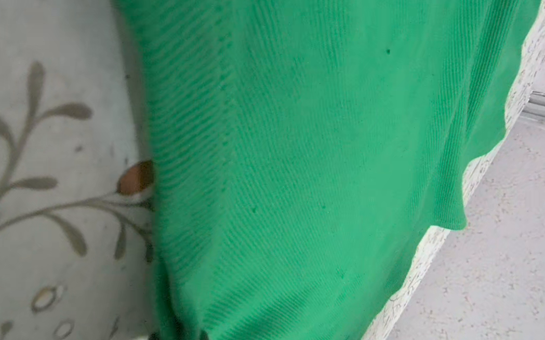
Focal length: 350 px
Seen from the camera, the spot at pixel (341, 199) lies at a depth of 15.9 cm.
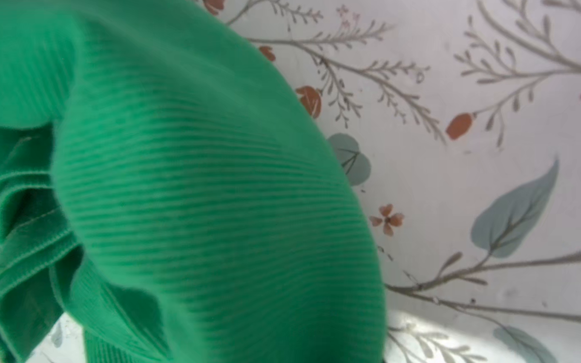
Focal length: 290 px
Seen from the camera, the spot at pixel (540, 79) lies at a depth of 7.1 cm.
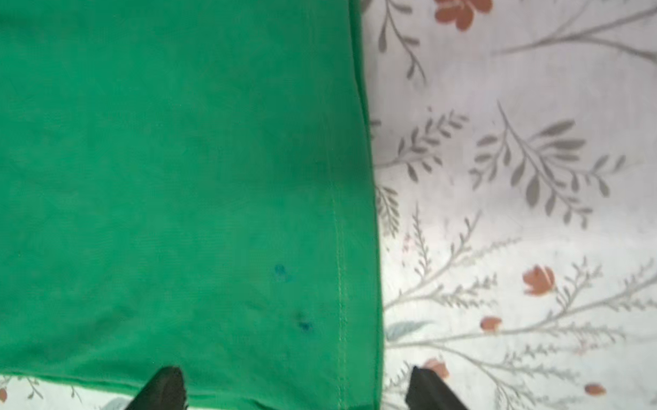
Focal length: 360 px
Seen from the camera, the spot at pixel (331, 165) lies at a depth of 15.0 cm.
